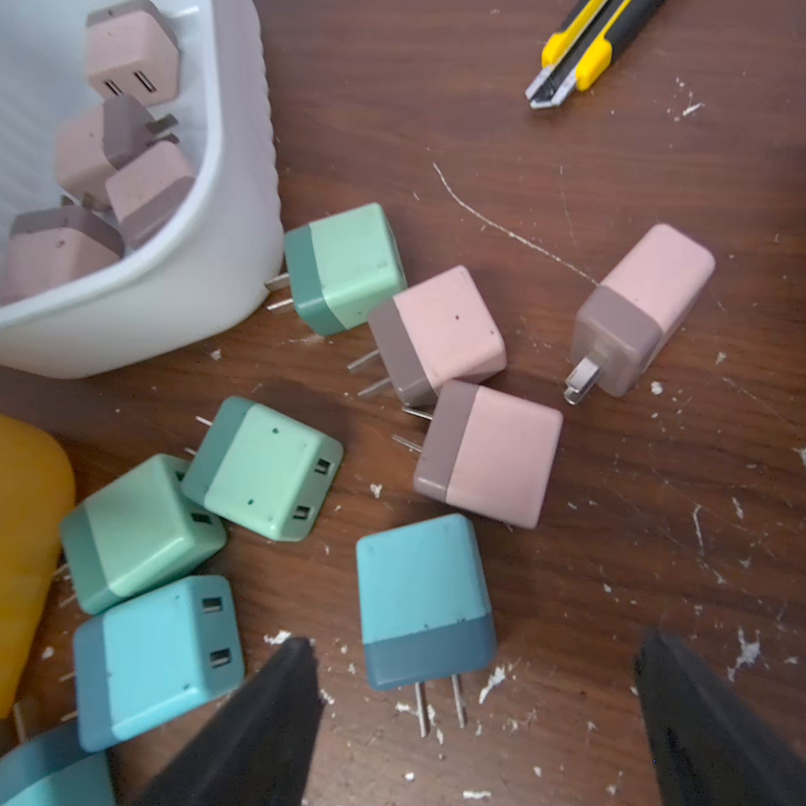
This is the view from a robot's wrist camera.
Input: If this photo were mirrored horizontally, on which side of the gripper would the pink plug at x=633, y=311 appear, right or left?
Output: left
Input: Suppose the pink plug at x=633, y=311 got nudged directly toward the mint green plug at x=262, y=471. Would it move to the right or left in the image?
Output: left
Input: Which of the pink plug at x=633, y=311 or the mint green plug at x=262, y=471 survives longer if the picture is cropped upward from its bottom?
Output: the pink plug
